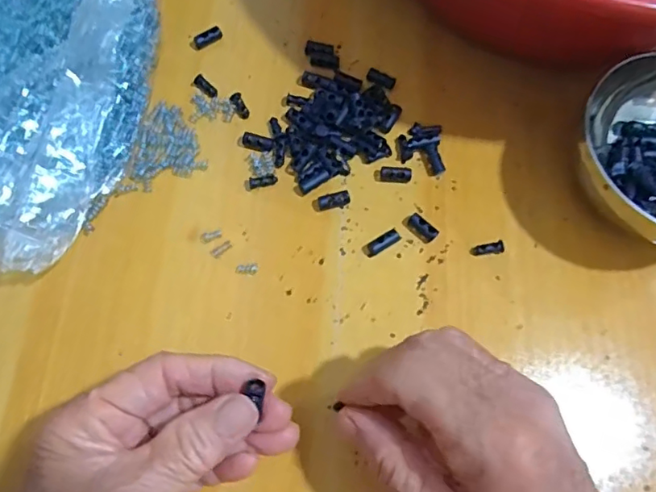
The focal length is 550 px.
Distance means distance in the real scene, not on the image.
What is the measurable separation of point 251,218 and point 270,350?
0.077m

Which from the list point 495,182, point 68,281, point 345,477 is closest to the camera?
point 345,477

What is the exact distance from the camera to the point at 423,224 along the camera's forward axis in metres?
0.316

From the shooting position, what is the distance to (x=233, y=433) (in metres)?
0.219

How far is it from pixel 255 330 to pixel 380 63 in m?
0.193

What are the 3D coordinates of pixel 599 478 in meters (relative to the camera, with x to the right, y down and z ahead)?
(0.137, 0.117, 0.282)

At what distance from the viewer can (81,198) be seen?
0.296m

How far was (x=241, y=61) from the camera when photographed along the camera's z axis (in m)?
0.355

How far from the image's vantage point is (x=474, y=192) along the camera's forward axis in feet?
1.085

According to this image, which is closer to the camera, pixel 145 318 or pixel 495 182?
pixel 145 318

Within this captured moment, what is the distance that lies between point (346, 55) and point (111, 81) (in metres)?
0.147

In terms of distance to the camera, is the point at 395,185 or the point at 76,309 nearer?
the point at 76,309

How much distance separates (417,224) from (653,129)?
6.05 inches

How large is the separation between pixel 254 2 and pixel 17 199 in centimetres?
20.4

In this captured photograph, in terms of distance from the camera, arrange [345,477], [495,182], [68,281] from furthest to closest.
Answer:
1. [495,182]
2. [68,281]
3. [345,477]

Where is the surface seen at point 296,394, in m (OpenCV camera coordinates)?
(-0.016, 0.076, 0.284)

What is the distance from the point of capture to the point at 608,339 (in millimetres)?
305

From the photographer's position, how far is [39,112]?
29.4 cm

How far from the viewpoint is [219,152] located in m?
0.332

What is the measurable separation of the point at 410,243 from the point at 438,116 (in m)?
0.090

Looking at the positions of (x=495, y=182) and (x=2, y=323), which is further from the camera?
(x=495, y=182)

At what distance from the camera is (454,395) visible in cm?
20.1

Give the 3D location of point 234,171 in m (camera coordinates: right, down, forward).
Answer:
(-0.056, -0.045, 0.327)
